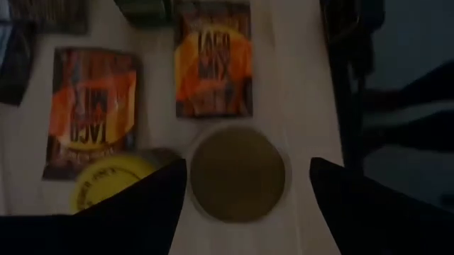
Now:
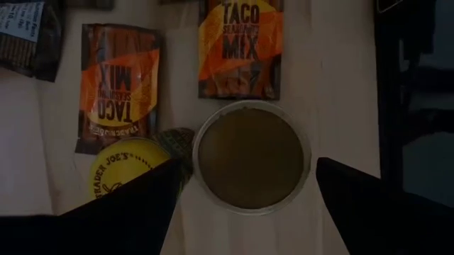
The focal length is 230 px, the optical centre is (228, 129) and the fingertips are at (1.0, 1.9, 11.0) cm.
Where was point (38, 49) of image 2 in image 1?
[3, 72]
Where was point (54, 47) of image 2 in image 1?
[21, 70]
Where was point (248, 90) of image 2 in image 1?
[224, 108]
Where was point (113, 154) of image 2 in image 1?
[100, 169]
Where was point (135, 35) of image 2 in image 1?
[111, 58]
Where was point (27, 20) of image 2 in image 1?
out of view
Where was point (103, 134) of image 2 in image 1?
[76, 158]
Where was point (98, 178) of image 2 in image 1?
[83, 195]
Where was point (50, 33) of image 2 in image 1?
[17, 56]
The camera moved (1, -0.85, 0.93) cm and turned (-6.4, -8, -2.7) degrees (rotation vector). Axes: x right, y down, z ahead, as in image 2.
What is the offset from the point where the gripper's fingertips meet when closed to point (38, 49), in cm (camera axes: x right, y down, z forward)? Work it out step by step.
In image 1: (3, 72)
Lens distortion: small
Without the rotation = (3, 72) rotated by (6.4, 8, 2.7) degrees = (56, 43)
Disparity in x = 56 − 38 = 18 px
Pixels from centre = 56 − 228 = -172 px
Depth = (focal length × move right − pixels from centre × move ahead) ÷ disparity = (230 × 1 − (-172) × 0.93) ÷ 18 = (230 − (-159.96)) ÷ 18 = 389.96 ÷ 18 = 21.7 cm
Right of the camera ≈ -18.2 cm
Down from the camera ≈ -7.6 cm
From the fingertips = (right, down, depth) − fingertips = (-18.2, -7.6, 21.7) − (1.0, 1.9, 11.0) = (-19.2, -9.5, 10.7) cm
Between the fingers? no
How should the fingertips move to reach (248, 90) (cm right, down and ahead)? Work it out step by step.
In image 1: (224, 108)
Lens distortion: small
Without the rotation = (224, 108) rotated by (6.4, 8, 2.7) degrees = (258, 82)
Disparity in x = 258 − 248 = 10 px
Pixels from centre = 258 − 228 = 30 px
Depth = (focal length × move right − pixels from centre × move ahead) ÷ disparity = (230 × 1 − 30 × 0.93) ÷ 10 = (230 − 27.9) ÷ 10 = 202.1 ÷ 10 = 20.2 cm
Right of the camera = (x − centre x) × depth ÷ focal length = (248 − 228) × 20.2 ÷ 230 = 1.8 cm
Down from the camera = (y − centre y) × depth ÷ focal length = (90 − 129) × 20.2 ÷ 230 = -3.4 cm
From the fingertips = (right, down, depth) − fingertips = (1.8, -3.4, 20.2) − (1.0, 1.9, 11.0) = (0.8, -5.3, 9.2) cm
Between the fingers? no
